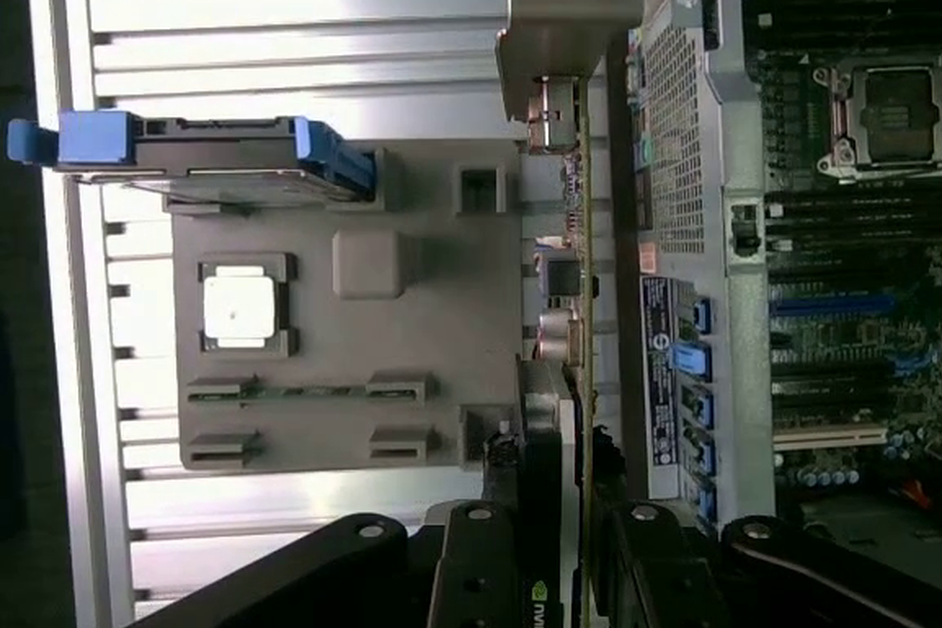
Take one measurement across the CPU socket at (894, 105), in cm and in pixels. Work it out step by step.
Actual size ~ 7.5 cm
Endpoints: (892, 56), (898, 176)
Size in the image = sqrt((898 - 892)**2 + (176 - 56)**2) = 120 px
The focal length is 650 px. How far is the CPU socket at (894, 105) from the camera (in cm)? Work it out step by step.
Distance = focal length * actual size / size in the image = 650 * 7.5 / 120 = 40.6 cm
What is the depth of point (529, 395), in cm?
14.0
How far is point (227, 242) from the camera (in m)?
0.402
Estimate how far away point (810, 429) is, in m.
0.398
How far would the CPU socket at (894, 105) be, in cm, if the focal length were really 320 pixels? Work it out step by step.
Distance = focal length * actual size / size in the image = 320 * 7.5 / 120 = 20.0 cm
